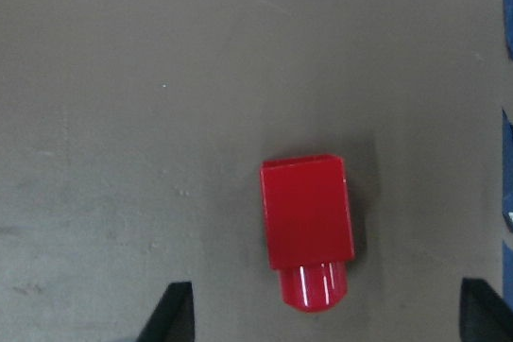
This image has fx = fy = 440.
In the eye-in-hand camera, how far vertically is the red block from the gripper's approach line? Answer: Up: 0.033m.
